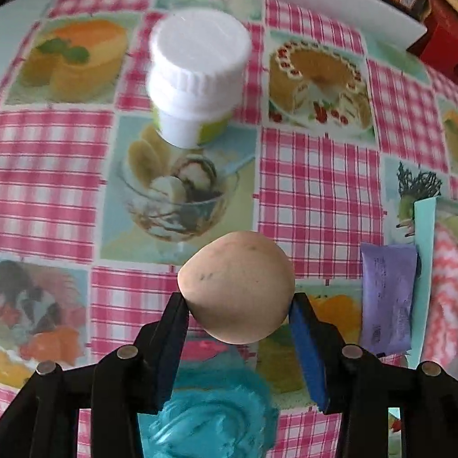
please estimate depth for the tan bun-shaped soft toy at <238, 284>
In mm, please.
It's 102 mm away.

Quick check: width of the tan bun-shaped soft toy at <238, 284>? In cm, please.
Somewhere near 4.5 cm.

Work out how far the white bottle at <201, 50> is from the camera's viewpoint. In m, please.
Looks like 0.110 m.

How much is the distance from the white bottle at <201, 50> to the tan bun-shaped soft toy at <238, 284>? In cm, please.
approx 10.6 cm

